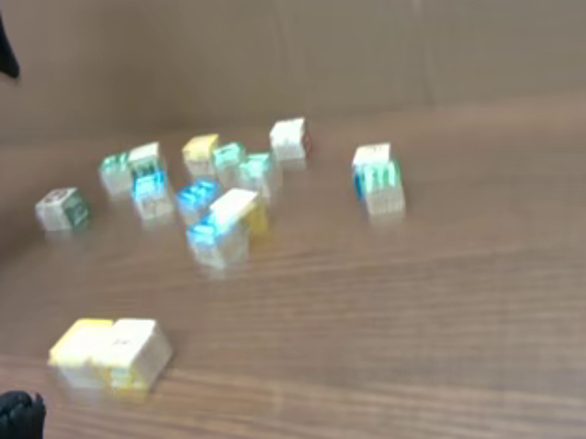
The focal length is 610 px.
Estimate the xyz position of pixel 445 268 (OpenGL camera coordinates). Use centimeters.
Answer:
(10.1, -3.3, -39.1)

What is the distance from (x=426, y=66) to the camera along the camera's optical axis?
0.60 metres

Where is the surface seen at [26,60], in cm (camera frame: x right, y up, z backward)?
(-34.4, 20.8, -82.8)

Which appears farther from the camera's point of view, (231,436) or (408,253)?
(408,253)

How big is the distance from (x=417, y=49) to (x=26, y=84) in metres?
0.55

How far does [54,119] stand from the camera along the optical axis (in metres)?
0.88

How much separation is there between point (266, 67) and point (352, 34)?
112 mm

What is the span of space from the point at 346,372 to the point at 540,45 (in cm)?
38.6

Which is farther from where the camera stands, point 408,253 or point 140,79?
point 140,79

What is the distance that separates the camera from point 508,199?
435 mm

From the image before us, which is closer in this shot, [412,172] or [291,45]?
[412,172]

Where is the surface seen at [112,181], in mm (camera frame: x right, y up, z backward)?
(-180, 39, -636)

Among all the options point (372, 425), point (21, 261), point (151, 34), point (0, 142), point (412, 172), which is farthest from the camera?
point (0, 142)

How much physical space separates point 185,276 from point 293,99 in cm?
29.3

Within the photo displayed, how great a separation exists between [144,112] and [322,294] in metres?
0.48

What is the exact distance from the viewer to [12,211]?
68.2cm

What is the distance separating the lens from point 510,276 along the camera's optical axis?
0.36m

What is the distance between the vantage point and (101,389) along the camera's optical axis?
0.39 meters

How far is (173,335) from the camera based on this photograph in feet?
1.36

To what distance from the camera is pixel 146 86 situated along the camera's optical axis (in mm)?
769

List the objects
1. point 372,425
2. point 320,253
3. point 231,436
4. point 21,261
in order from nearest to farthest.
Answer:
point 372,425 → point 231,436 → point 320,253 → point 21,261

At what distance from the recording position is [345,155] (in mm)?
578

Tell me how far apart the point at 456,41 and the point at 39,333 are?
0.44 m
